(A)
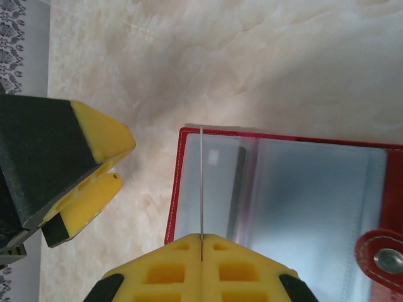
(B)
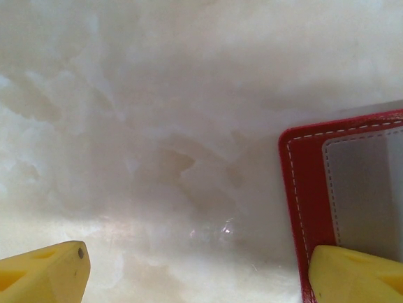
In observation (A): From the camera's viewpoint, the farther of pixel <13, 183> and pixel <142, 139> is pixel <142, 139>.
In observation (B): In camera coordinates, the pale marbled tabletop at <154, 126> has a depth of 9.7 cm.
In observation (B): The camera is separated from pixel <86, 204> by 11.3 cm.
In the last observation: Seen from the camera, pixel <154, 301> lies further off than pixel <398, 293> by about 5.5 cm.
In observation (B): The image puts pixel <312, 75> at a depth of 8.2 cm.
